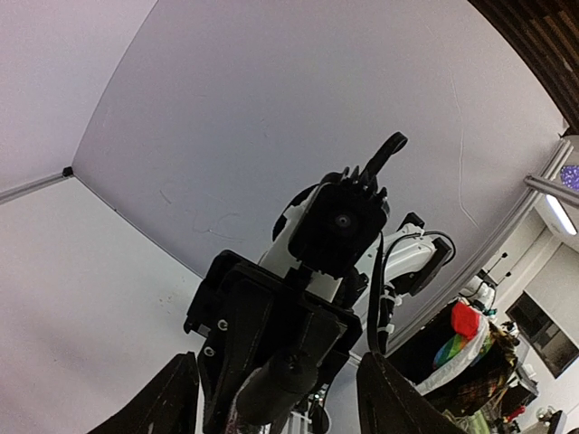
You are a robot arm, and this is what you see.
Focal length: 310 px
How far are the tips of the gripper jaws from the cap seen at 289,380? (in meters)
0.014 meters

